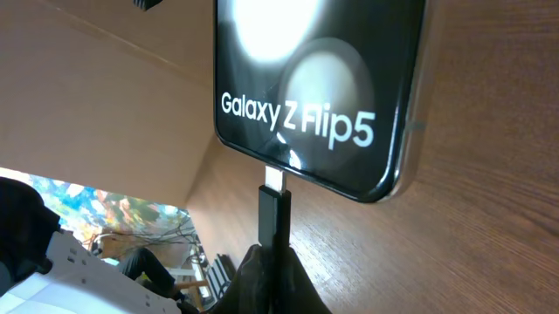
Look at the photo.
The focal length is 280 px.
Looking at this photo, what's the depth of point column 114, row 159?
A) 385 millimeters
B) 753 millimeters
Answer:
B
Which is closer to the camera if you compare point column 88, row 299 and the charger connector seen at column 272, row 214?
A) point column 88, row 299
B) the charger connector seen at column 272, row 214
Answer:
B
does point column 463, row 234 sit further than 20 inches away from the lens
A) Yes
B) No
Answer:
B
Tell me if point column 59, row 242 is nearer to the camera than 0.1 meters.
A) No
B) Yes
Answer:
A
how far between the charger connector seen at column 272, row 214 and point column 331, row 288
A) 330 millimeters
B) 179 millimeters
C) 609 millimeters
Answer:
A
